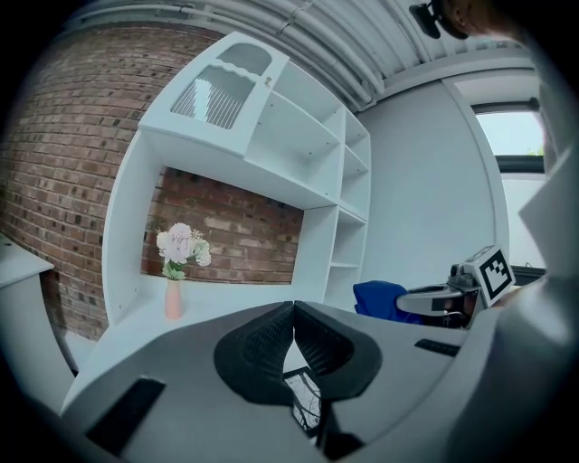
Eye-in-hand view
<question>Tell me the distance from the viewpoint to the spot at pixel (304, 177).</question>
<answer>The distance from the camera to the spot at pixel (304, 177) is 75.2 cm.</answer>
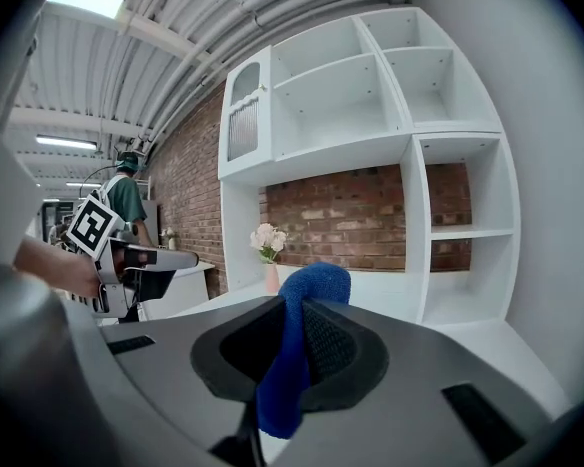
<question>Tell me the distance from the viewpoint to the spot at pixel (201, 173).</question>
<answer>The distance from the camera to the spot at pixel (201, 173) is 122.8 cm.</answer>
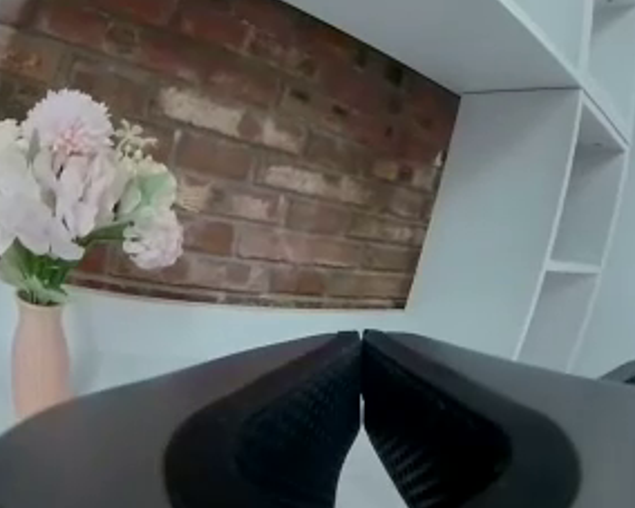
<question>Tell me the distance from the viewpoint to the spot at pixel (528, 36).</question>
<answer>The distance from the camera to the spot at pixel (528, 36) is 27.6 cm.</answer>
